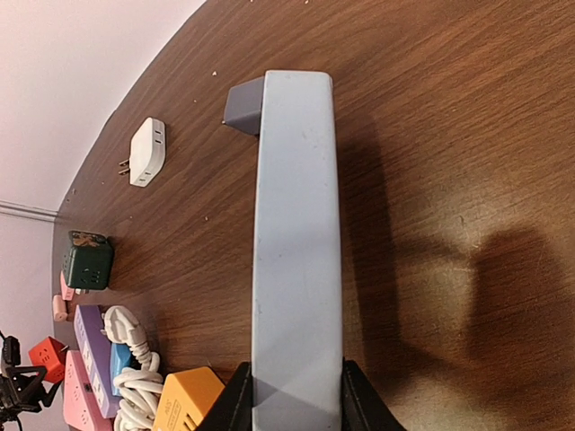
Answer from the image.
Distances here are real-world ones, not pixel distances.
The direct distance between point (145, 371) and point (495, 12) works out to 346 millimetres.
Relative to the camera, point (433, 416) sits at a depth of 104 millimetres.
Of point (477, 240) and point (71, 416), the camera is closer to point (477, 240).
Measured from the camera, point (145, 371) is 211 millimetres away.
